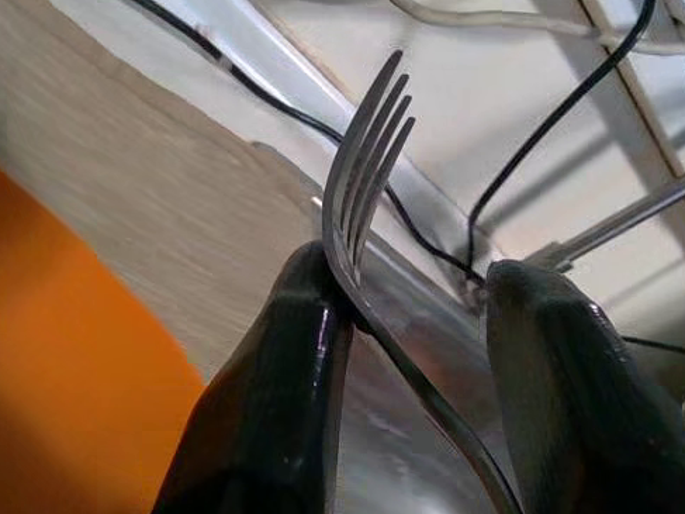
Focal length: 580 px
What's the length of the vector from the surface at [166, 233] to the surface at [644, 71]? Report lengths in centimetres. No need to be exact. 35
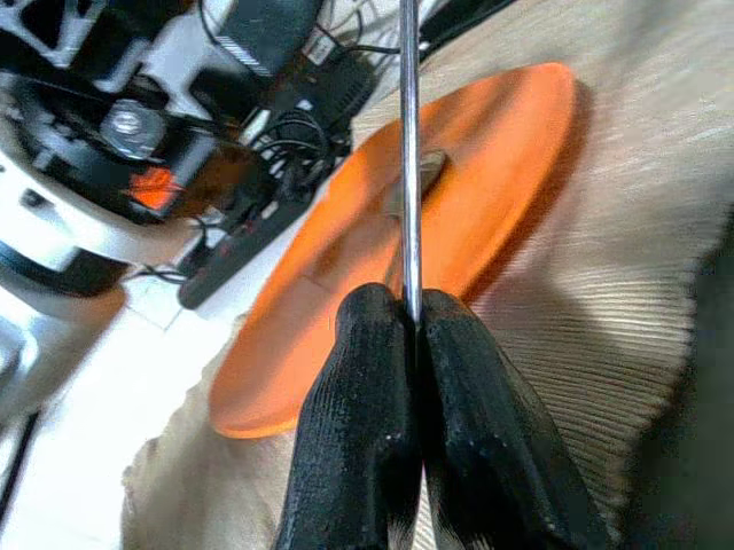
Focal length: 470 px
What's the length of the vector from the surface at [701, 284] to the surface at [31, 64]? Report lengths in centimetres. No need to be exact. 16
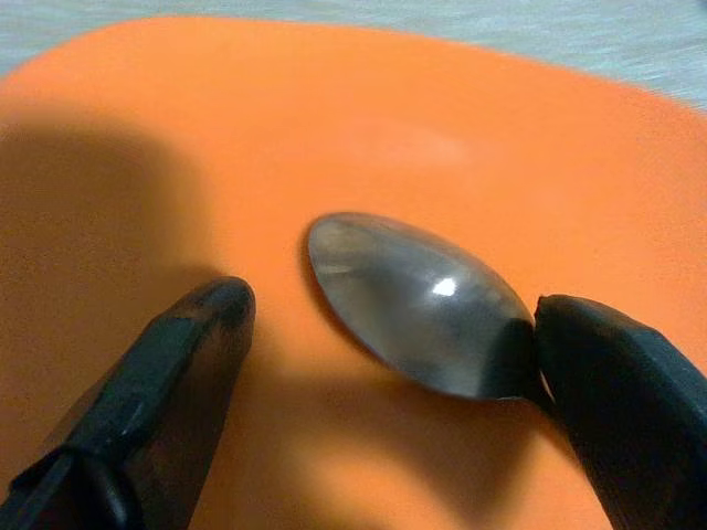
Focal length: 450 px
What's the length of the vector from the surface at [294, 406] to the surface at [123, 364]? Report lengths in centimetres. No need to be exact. 4
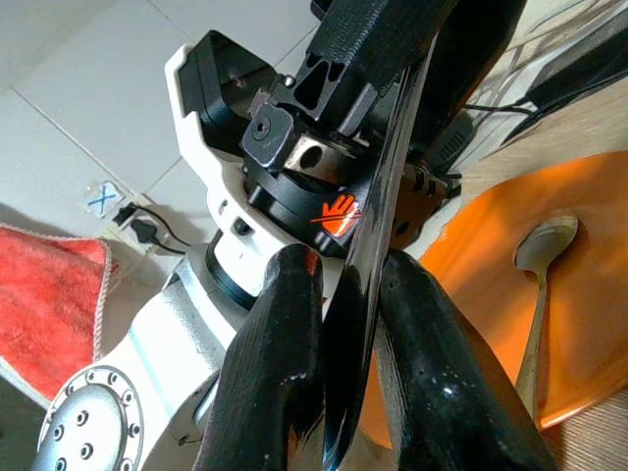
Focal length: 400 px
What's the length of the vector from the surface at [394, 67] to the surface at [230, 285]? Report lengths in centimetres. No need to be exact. 9
